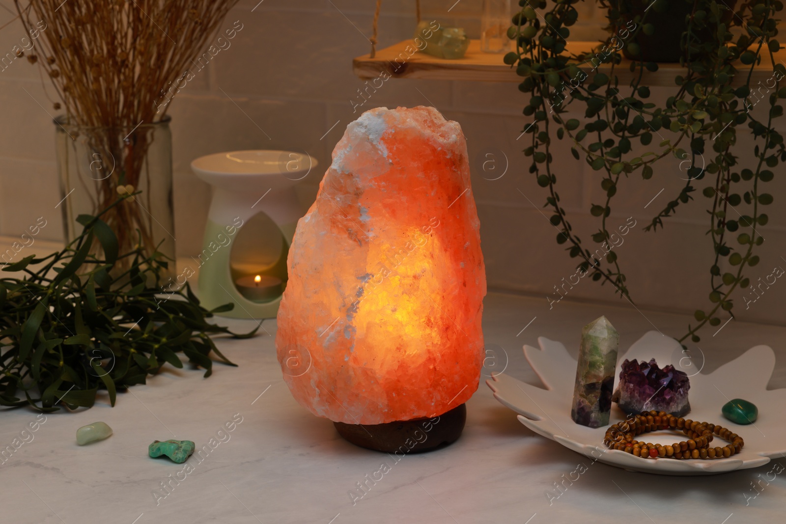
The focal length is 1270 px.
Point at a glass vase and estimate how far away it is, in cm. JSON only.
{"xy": [117, 178], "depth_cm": 106.1}
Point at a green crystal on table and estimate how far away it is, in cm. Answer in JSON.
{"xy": [595, 374], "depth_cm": 81.0}
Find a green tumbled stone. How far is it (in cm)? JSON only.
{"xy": [172, 449], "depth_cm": 80.1}
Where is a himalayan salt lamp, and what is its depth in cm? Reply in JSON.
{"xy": [387, 286], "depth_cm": 77.7}
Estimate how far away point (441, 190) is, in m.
0.78
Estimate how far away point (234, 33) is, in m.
1.15
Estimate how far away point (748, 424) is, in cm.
81.6
